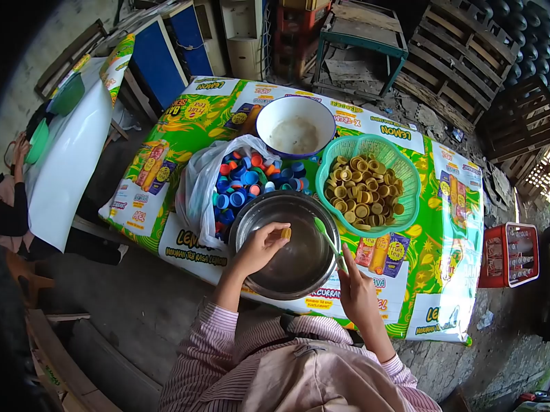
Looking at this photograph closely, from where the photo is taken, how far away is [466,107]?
127.0 cm

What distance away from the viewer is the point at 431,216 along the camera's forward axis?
49.2cm

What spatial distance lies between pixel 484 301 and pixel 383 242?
1813 millimetres

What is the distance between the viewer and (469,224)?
46.7 cm

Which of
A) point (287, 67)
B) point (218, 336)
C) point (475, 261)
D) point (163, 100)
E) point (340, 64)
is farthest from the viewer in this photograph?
point (340, 64)

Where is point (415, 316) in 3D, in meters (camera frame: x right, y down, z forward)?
(0.355, 0.290, 0.405)

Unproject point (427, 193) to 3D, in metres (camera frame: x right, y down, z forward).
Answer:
(0.452, -0.045, 0.513)

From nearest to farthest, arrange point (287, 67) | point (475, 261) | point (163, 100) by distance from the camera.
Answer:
point (475, 261)
point (163, 100)
point (287, 67)

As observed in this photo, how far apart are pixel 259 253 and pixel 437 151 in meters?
0.68

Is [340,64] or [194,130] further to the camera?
[340,64]

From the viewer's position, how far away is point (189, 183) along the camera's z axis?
47.8 cm

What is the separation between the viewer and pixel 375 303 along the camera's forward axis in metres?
0.30

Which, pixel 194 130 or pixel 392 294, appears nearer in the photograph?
pixel 392 294

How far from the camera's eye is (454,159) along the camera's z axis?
0.55m

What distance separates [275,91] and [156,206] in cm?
54.3

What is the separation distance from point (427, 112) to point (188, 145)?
2078mm

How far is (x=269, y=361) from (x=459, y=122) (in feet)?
7.92

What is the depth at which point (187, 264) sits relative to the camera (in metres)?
0.50

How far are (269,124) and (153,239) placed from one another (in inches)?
18.38

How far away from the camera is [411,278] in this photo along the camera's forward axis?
438 millimetres

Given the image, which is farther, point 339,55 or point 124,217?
point 339,55

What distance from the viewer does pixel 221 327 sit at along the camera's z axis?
0.999ft

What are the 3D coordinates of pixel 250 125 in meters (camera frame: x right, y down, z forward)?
(-0.080, -0.244, 0.612)
